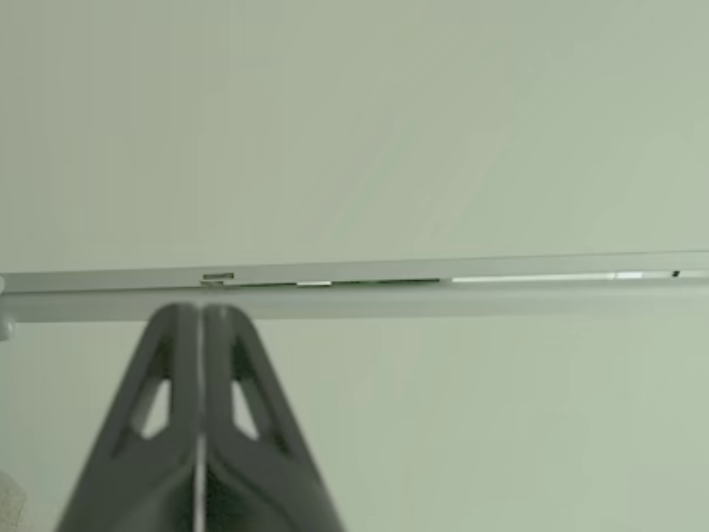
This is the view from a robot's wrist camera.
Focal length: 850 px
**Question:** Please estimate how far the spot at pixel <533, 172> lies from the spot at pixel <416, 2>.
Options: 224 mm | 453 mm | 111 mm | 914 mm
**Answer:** 224 mm

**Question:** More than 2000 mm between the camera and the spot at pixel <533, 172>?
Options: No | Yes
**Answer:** No

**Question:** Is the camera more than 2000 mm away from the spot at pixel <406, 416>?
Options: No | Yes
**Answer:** No

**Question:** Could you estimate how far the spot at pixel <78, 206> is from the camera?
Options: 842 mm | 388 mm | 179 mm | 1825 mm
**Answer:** 842 mm

